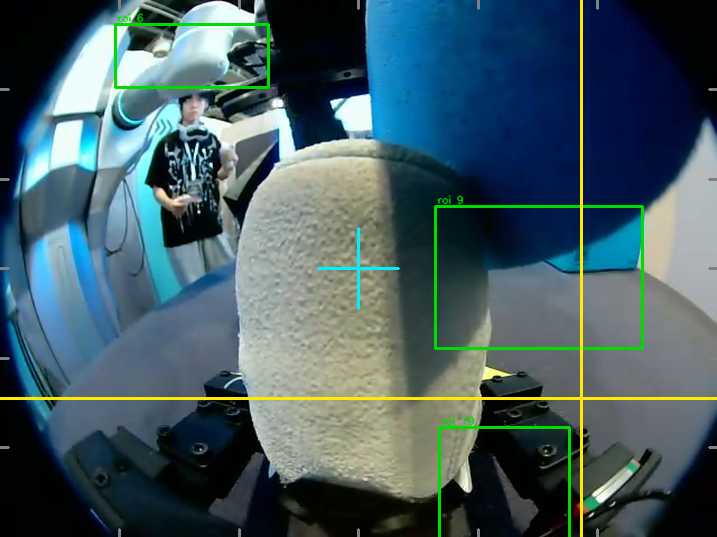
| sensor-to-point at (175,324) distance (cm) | 20.2 |
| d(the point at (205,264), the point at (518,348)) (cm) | 143.5 |
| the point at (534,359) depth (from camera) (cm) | 14.3 |
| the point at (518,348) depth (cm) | 16.0 |
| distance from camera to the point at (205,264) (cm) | 109.7 |
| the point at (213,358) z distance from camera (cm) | 15.9 |
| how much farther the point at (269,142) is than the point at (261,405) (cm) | 183.6 |
